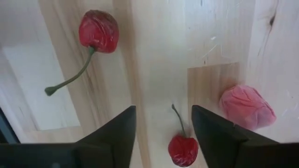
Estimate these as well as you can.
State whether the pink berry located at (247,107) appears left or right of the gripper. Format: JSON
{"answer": "right"}

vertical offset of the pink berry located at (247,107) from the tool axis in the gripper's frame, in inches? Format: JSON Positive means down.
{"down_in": -0.3}

